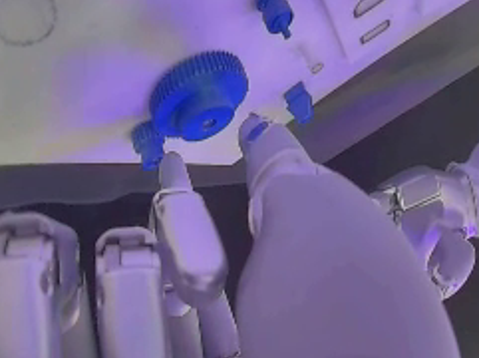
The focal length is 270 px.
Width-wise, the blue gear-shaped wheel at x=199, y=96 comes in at 57 millimeters.
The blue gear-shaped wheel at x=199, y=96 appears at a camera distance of 138 millimeters.
